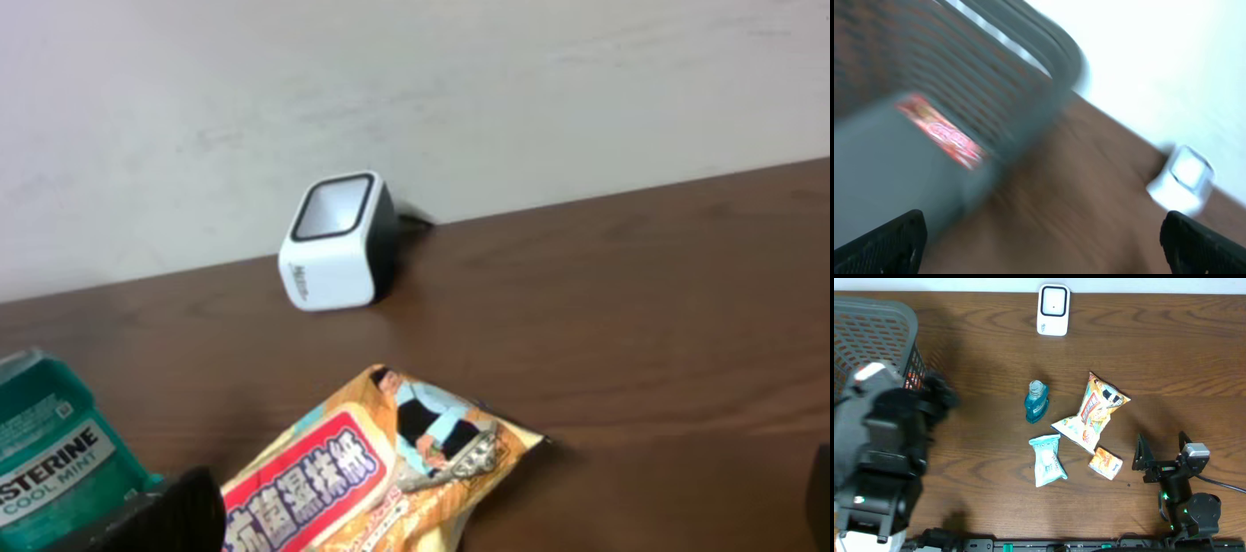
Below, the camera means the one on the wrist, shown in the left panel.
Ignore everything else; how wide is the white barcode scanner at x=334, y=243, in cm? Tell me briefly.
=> The white barcode scanner at x=334, y=243 is roughly 11.5 cm across.
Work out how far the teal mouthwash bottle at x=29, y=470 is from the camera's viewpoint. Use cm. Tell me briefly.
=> The depth of the teal mouthwash bottle at x=29, y=470 is 26.2 cm.
